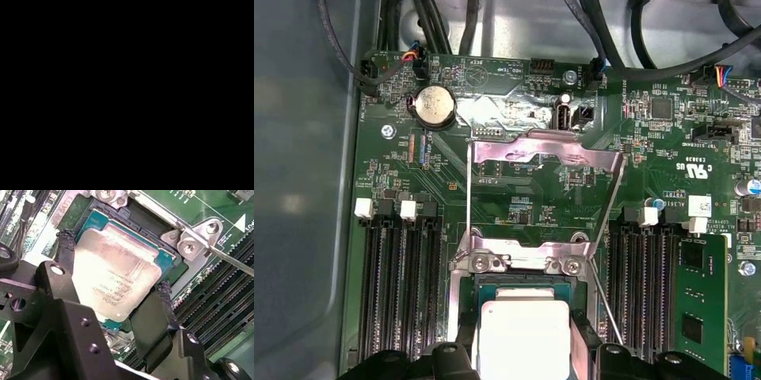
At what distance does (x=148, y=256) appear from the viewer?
0.146 meters

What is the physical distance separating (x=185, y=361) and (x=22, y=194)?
99 mm

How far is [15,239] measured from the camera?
0.144m

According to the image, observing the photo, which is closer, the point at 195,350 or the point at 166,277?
the point at 195,350

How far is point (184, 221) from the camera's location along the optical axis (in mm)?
146

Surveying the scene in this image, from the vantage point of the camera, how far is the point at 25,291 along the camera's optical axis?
0.098 metres

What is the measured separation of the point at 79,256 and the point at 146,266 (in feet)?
0.105

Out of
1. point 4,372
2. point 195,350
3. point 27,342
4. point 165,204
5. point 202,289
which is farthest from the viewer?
point 4,372

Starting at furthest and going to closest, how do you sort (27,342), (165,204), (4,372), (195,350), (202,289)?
(4,372)
(202,289)
(165,204)
(195,350)
(27,342)

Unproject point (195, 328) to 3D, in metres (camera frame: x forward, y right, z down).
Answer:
(0.176, 0.038, 0.025)

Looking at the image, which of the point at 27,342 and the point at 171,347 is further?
the point at 171,347

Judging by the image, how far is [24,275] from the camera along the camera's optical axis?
0.343ft

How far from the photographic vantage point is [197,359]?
0.345 ft

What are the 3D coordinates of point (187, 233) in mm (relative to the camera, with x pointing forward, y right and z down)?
(144, 27, -23)

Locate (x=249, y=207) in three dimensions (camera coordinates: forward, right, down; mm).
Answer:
(145, 54, -35)

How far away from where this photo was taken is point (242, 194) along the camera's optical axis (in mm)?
135

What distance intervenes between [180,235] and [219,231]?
0.018 meters

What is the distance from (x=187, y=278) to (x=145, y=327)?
3.5 cm

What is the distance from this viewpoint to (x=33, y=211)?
13.8cm

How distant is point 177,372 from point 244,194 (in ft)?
0.266

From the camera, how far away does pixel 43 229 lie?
0.143 meters
